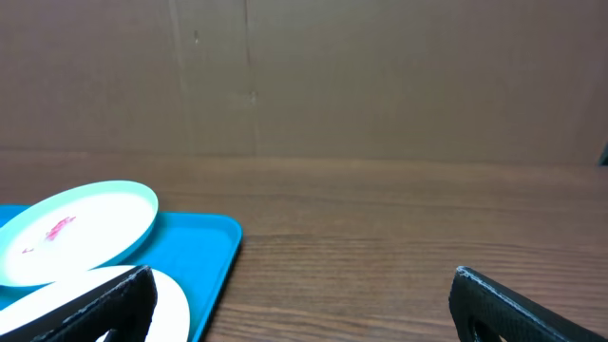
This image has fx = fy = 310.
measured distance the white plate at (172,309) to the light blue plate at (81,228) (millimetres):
217
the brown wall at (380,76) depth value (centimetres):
54.9
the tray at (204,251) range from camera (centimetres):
37.4
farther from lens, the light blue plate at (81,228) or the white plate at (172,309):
light blue plate
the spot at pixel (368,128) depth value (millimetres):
592
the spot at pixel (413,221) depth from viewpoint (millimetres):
427
